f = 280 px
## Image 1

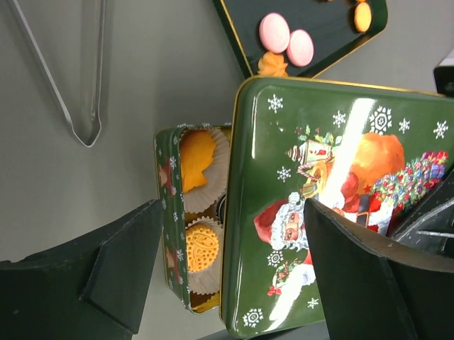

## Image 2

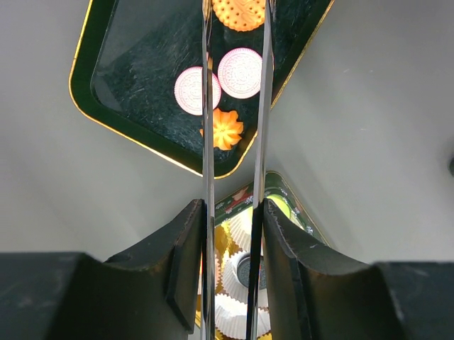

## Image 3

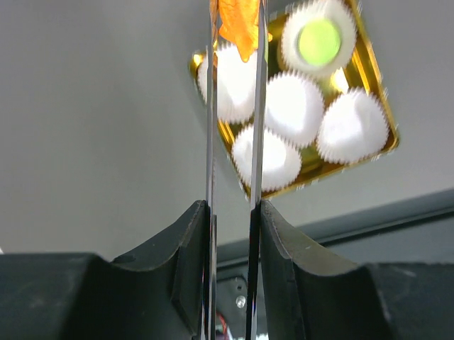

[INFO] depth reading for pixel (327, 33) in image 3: 10.9 inches
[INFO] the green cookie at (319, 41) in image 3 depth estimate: 11.0 inches
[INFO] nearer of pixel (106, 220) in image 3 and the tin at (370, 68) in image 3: The tin at (370, 68) in image 3
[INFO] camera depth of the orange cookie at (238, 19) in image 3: 7.9 inches
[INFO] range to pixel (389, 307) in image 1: 2.7 inches
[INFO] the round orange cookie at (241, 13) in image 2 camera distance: 9.6 inches
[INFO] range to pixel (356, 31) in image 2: 9.6 inches
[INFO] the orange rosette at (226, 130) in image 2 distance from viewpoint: 10.7 inches
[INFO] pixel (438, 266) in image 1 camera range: 2.5 inches
